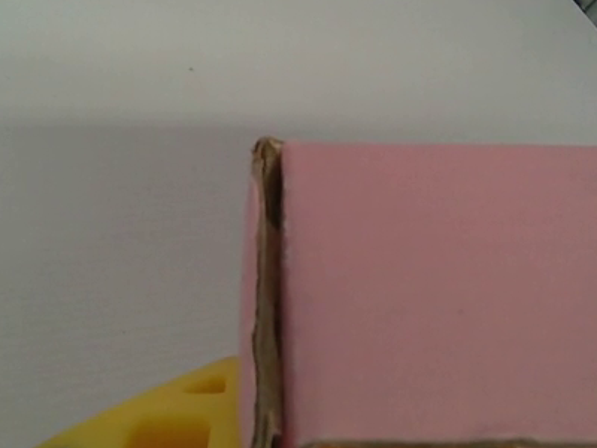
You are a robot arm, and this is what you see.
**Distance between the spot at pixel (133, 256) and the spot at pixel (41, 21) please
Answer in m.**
About 0.147 meters

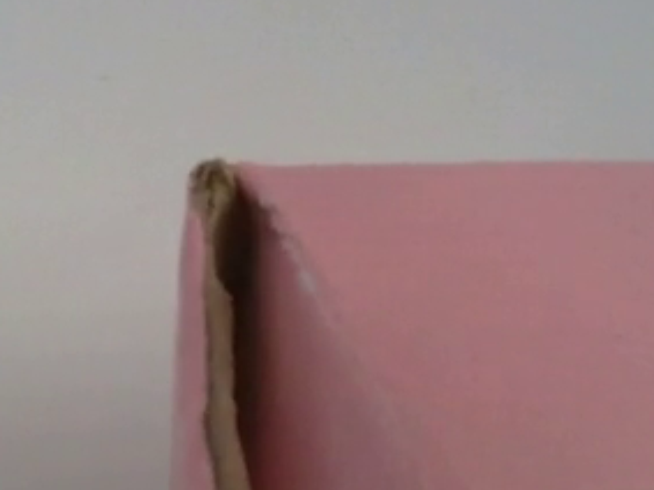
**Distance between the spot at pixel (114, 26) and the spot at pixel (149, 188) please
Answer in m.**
About 0.083 meters

